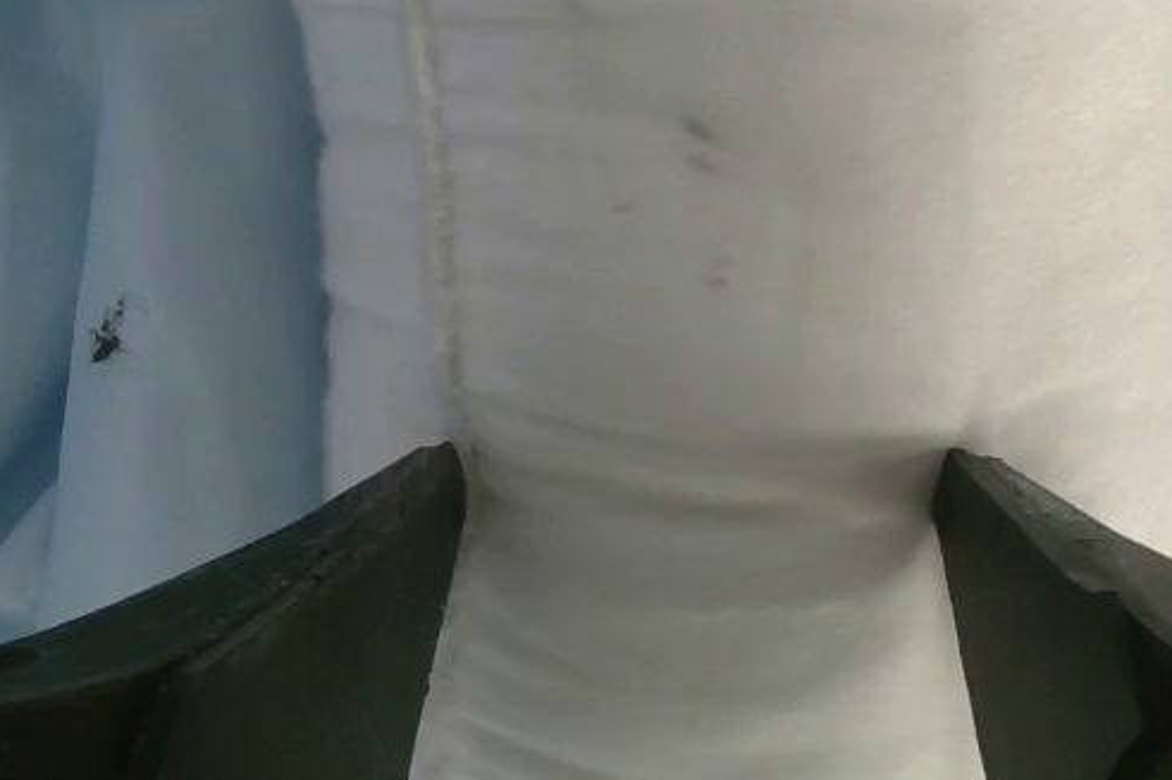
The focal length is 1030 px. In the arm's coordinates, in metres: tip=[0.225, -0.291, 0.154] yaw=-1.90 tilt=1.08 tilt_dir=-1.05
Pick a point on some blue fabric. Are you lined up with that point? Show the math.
Blue fabric: at (15, 218)
Where the gripper would land if lowered straight down: (711, 478)
Gap right in the picture ≈ -0.044 m
Gap up in the picture ≈ 0.037 m
Picture right, in the arm's axes = (cos(yaw), sin(yaw)) = (cos(-1.90), sin(-1.90)) = (-0.323, -0.946)
Picture up, in the arm's axes = (-sin(yaw), cos(yaw)) = (0.946, -0.323)
Move = gap right * picture right + gap up * picture up = -0.044 * (-0.323, -0.946) + 0.037 * (0.946, -0.323) = (0.049, 0.030) m
New position = tip + move = (0.225, -0.291) + (0.049, 0.030) = (0.274, -0.261) m
Distance to move = sqrt(0.049^2 + 0.030^2) = 0.057 m
Lined up (within 0.02 m)? 0.057 >= 0.02, so no
